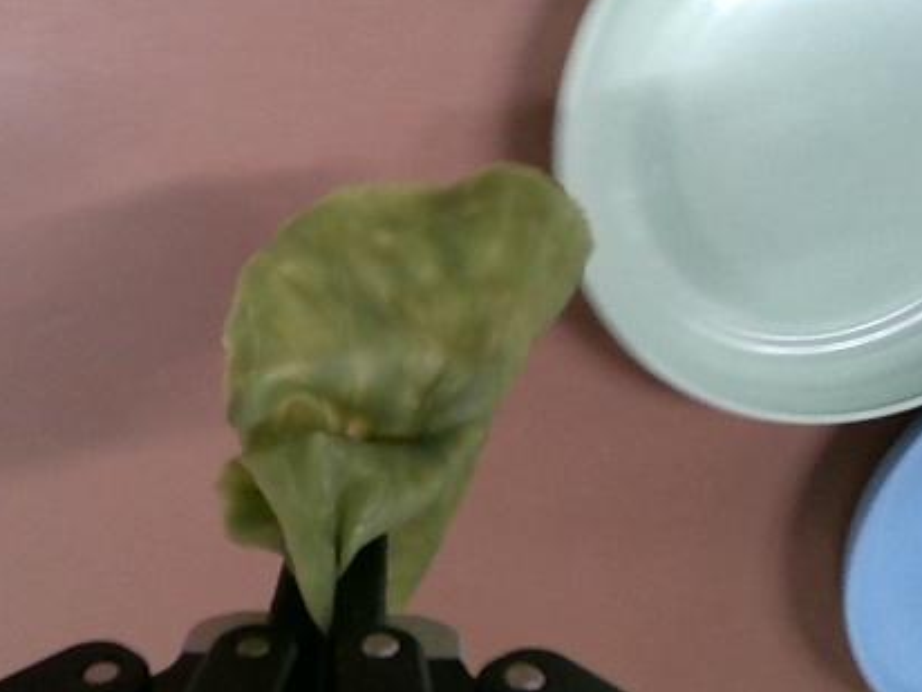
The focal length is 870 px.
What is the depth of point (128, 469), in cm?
31.5
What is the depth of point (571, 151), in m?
0.271
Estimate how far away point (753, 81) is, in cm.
26.9
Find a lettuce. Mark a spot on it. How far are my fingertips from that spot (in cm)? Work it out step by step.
Where the fingertips would meet: at (337, 604), depth ≈ 16.4 cm
Lettuce: at (390, 368), depth ≈ 15.6 cm
Forward = object depth - fingertip depth = 15.6 - 16.4 = -0.8 cm
Right of the fingertips ≈ 1.0 cm
Down from the fingertips ≈ -4.6 cm
Distance = √(forward² + right² + down²) = √((-0.8)² + 1.0² + (-4.6)²) = 4.8 cm
